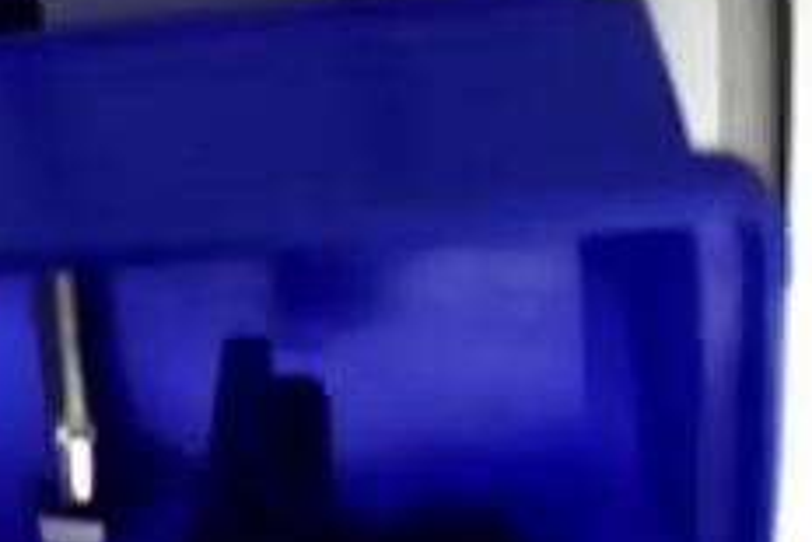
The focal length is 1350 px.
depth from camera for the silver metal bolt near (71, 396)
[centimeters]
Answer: About 19.3cm from the camera.
